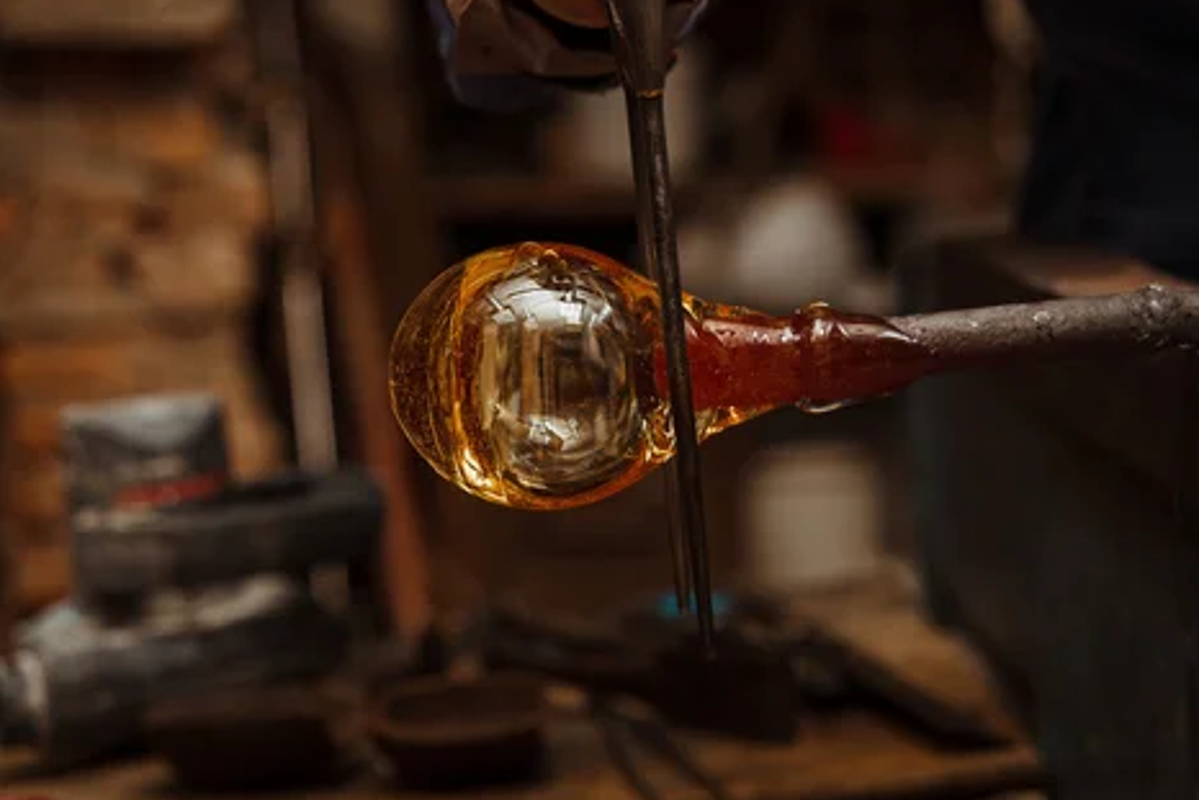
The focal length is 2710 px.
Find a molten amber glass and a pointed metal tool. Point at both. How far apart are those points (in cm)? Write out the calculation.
Molten amber glass: at (598, 374), depth ≈ 86.9 cm
Pointed metal tool: at (659, 232), depth ≈ 85.7 cm
Offset in the image plane ≈ 4.9 cm
Depth offset = 86.9 − 85.7 = 1.2 cm
Straight-line distance = √(offset in the image plane² + depth offset²) = √(4.9² + 1.2²) = 5.0 cm
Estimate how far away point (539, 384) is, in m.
0.867
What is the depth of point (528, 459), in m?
0.873
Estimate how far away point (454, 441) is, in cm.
88.4
